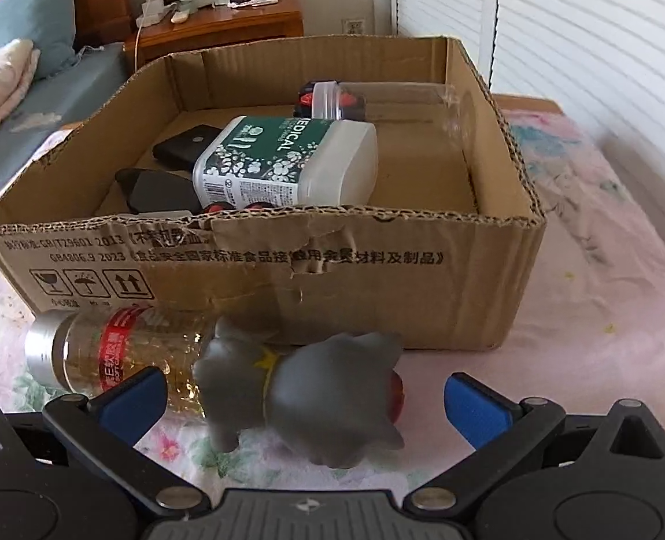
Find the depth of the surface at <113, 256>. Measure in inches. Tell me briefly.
Looking through the camera, the surface at <113, 256> is about 6.3 in away.
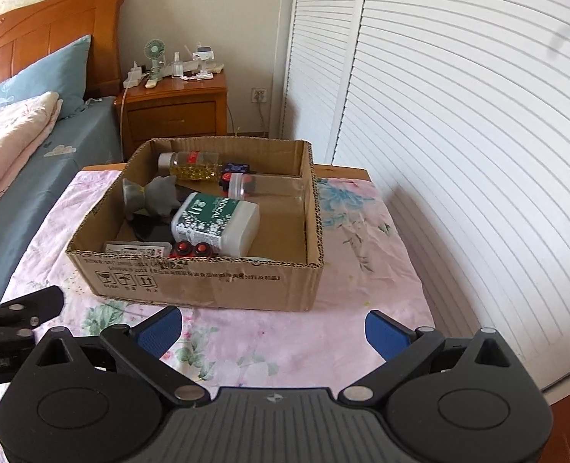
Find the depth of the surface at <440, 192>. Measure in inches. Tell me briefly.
Looking through the camera, the surface at <440, 192> is about 17.5 in away.
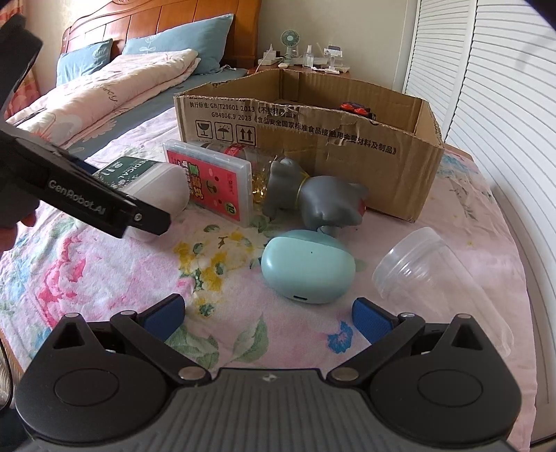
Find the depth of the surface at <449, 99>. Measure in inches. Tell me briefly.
Looking through the camera, the surface at <449, 99> is about 23.8 in away.
